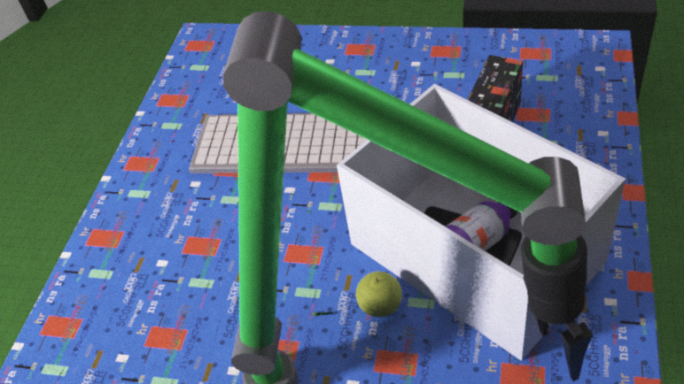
**Question:** What is the depth value of the spot at (335, 232)?
**Answer:** 114.9 centimetres

**Question:** Compute the depth of the spot at (328, 306) in camera coordinates.
**Answer:** 106.2 centimetres

**Question:** Which object lies further away from the lens, the spot at (591, 226) or the spot at (39, 221)?
**Answer:** The spot at (39, 221)

**Question:** How far into the scene is the spot at (581, 350), counting from the camera?
**Answer:** 78.3 centimetres

**Question:** Is the gap between the camera and the spot at (369, 164) smaller than 140 centimetres?
**Answer:** Yes

**Question:** Can you tell how far the spot at (392, 296) is from the camera?
**Answer:** 100.6 centimetres

